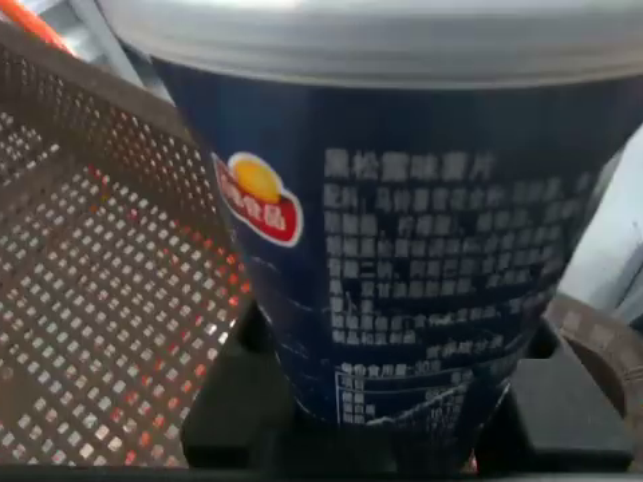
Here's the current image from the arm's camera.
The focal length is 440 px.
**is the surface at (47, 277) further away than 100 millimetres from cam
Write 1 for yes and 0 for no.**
1

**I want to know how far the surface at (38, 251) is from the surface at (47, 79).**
113 millimetres

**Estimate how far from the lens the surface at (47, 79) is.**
289 millimetres

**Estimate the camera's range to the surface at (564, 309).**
172 millimetres

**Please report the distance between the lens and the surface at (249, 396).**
72 millimetres

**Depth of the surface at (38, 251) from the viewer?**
311 millimetres

